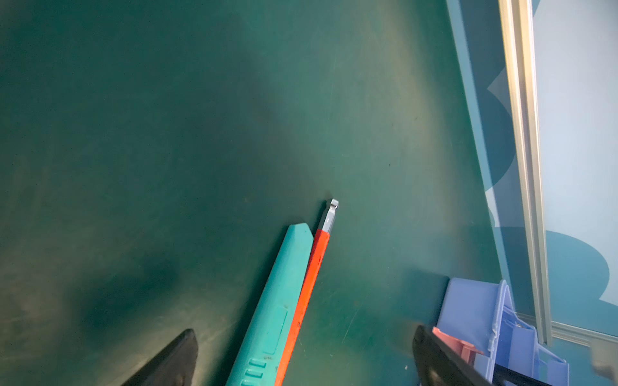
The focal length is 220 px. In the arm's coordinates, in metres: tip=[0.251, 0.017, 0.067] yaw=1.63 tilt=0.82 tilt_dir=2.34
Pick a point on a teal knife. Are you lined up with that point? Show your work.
Teal knife: at (277, 301)
Spot straight below the gripper: (247, 296)
Offset right in the picture ≈ 0.014 m
Offset up in the picture ≈ -0.002 m
Picture right, in the arm's axes = (cos(yaw), sin(yaw)) = (cos(1.63), sin(1.63)) = (-0.059, 0.998)
Picture up, in the arm's axes = (-sin(yaw), cos(yaw)) = (-0.998, -0.059)
Move = offset right · picture right + offset up · picture up = 0.014 · (-0.059, 0.998) + (-0.002) · (-0.998, -0.059) = (0.001, 0.014) m
Target = tip + move = (0.251, 0.017) + (0.001, 0.014) = (0.252, 0.031) m
Length of the move = √(0.001² + 0.014²) = 0.014 m
Lined up (within 0.02 m)? 0.014 < 0.02, so yes
